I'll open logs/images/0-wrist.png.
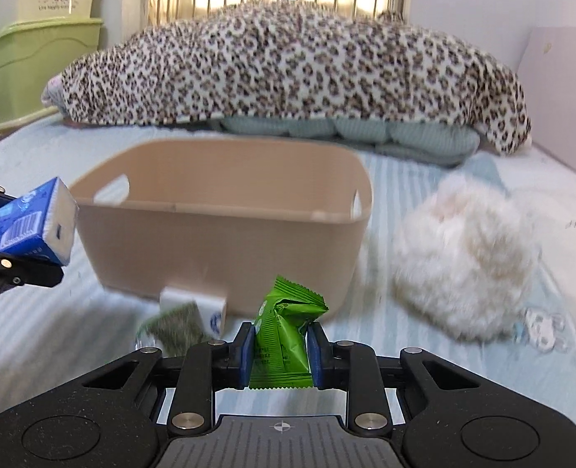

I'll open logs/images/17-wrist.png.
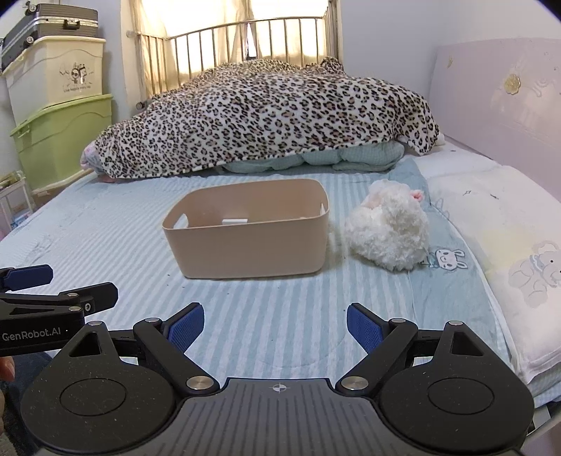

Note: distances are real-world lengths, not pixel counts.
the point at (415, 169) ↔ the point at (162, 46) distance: 217.9 centimetres
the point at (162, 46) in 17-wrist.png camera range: 157.9 centimetres
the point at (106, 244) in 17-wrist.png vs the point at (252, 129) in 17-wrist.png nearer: The point at (106, 244) in 17-wrist.png
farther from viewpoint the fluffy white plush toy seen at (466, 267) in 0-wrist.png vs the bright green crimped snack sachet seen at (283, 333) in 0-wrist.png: The fluffy white plush toy
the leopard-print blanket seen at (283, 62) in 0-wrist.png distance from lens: 65.1 centimetres
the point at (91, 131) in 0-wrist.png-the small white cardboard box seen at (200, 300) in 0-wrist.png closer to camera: The small white cardboard box seen at (200, 300) in 0-wrist.png
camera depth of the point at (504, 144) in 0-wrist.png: 62.2 centimetres
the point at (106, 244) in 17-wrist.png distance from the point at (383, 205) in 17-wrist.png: 65.9 centimetres
